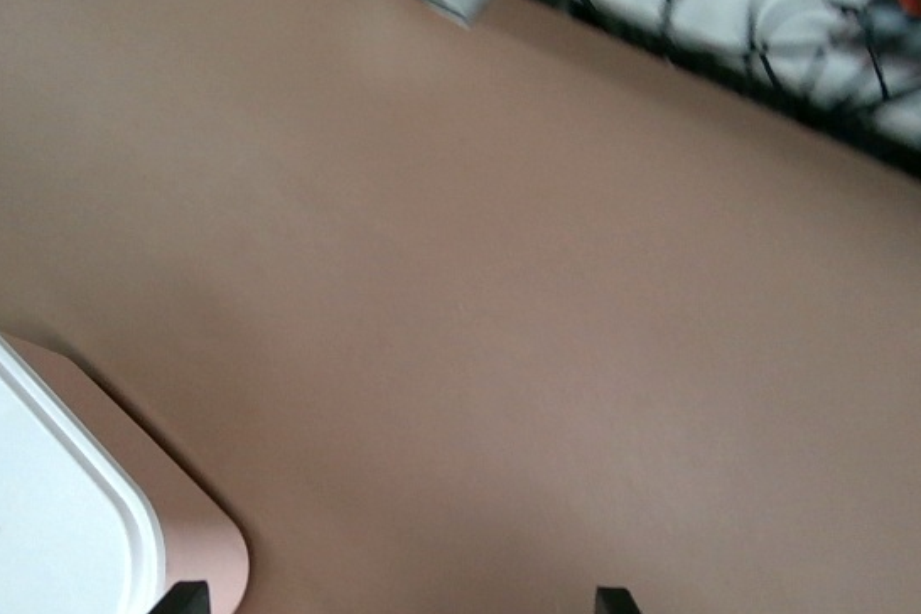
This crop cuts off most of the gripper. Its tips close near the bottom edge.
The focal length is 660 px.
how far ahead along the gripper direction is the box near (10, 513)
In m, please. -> 0.18 m
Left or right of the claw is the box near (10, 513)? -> Left
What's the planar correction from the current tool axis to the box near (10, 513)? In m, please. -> Left by 0.22 m and down by 0.04 m
